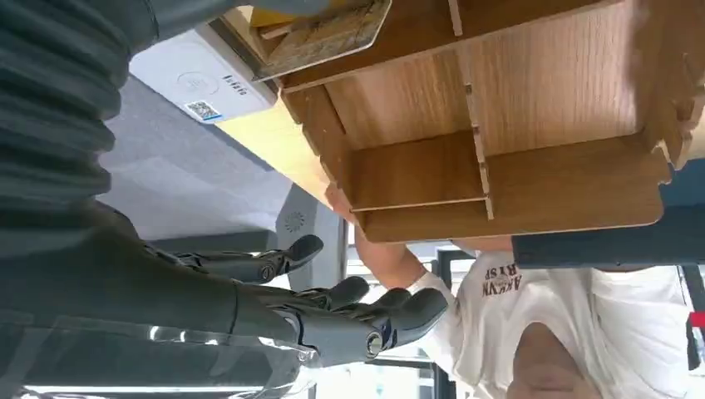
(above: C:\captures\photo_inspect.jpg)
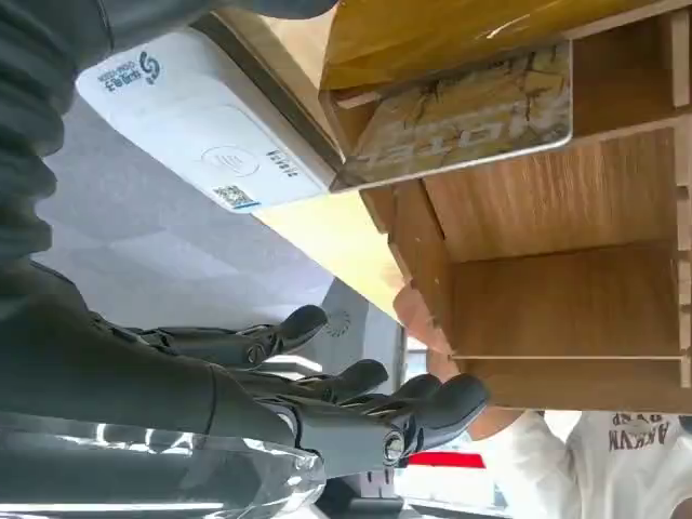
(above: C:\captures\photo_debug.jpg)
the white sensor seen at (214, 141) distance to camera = 0.244 m
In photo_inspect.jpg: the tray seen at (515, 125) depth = 0.249 m
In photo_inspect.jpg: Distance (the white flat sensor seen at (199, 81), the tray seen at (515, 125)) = 0.238 m
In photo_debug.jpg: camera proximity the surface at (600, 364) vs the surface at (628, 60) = the surface at (628, 60)
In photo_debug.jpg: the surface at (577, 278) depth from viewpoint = 0.214 m
